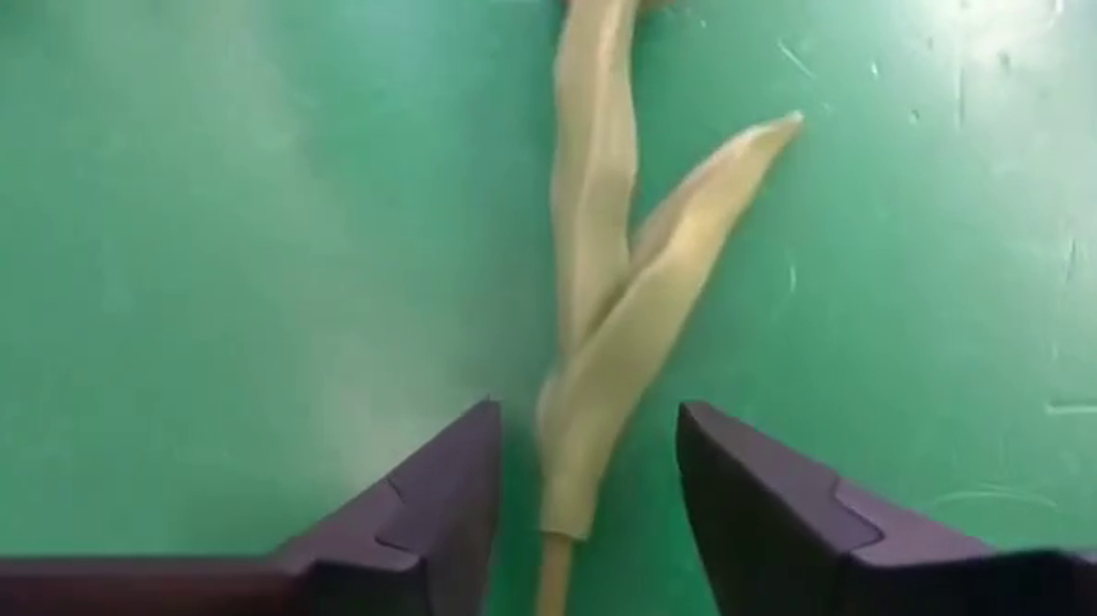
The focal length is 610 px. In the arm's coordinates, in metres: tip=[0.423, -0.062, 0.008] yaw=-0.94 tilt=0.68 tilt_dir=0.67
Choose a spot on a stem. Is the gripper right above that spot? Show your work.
Stem: at (559, 546)
Spot straight below the gripper: (606, 433)
Gap right in the picture ≈ -0.009 m
Gap up in the picture ≈ -0.019 m
Picture right, in the arm's axes = (cos(yaw), sin(yaw)) = (cos(-0.94), sin(-0.94)) = (0.590, -0.808)
Picture up, in the arm's axes = (-sin(yaw), cos(yaw)) = (0.808, 0.590)
Move = gap right * picture right + gap up * picture up = -0.009 * (0.590, -0.808) + (-0.019) * (0.808, 0.590) = (-0.021, -0.004) m
New position = tip + move = (0.423, -0.062) + (-0.021, -0.004) = (0.402, -0.066) m
Length of the move = sqrt((-0.021)^2 + (-0.004)^2) = 0.021 m
Lined up (within 0.02 m)? 0.021 >= 0.02, so no
